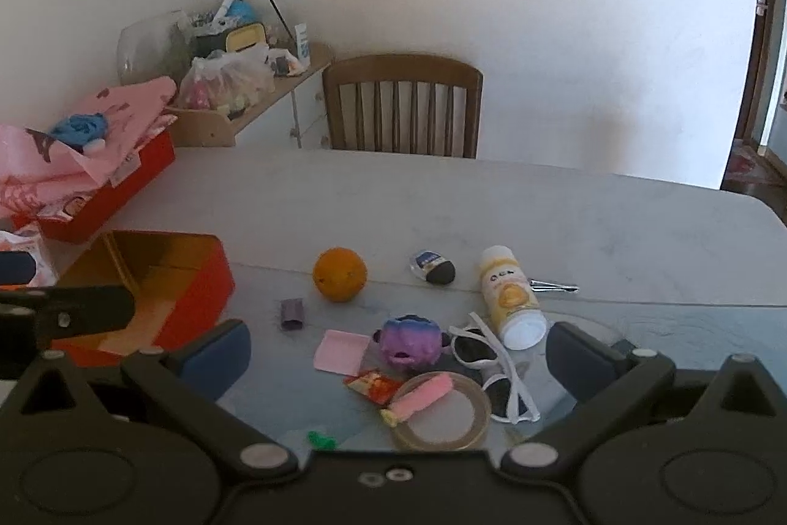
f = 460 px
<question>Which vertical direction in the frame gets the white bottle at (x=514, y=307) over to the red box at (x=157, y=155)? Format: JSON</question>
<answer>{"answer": "up"}</answer>
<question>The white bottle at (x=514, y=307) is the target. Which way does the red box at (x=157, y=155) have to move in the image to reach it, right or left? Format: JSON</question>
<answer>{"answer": "right"}</answer>
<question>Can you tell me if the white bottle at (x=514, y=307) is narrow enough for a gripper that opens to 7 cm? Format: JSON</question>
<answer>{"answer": true}</answer>
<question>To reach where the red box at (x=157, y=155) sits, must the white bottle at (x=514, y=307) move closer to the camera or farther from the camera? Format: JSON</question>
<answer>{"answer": "farther"}</answer>
